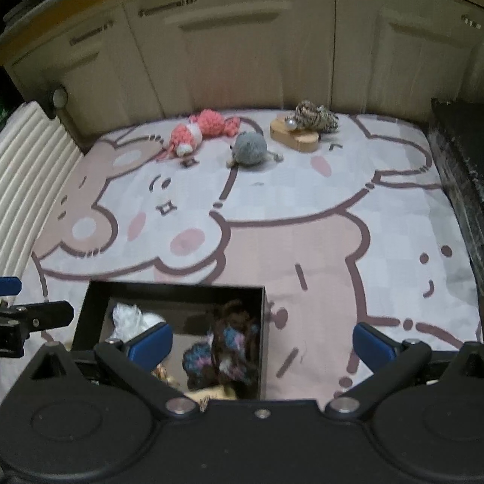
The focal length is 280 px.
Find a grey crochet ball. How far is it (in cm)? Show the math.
Pixel: (250, 149)
Edge pixels: (231, 151), (267, 147)
Size in the image = √((267 − 231)² + (151 − 147)²) = 36 px
Real size ≈ 5.3 cm
Distance from the camera = focal length × real size / size in the image = 280 × 5.3 / 36 = 41.2 cm
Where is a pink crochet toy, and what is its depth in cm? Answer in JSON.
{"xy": [199, 134], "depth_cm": 42.3}
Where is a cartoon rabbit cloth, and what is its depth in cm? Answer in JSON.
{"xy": [297, 228], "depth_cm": 34.0}
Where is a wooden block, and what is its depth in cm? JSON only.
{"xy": [295, 138], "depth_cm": 41.1}
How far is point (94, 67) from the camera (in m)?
0.36
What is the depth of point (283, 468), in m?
0.04
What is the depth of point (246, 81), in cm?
41.7
